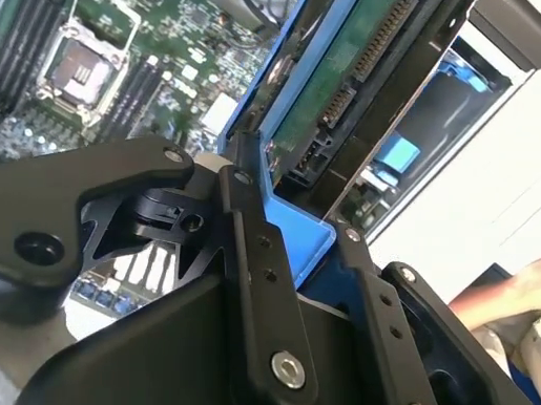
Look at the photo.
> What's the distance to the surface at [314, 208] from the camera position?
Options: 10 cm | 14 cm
14 cm
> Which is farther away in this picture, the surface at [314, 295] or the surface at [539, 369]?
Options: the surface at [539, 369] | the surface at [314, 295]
the surface at [539, 369]
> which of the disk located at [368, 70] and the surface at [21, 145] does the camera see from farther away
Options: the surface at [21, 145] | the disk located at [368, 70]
the surface at [21, 145]
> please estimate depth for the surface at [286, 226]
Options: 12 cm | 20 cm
12 cm
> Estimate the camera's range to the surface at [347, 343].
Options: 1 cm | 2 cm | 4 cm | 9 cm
9 cm
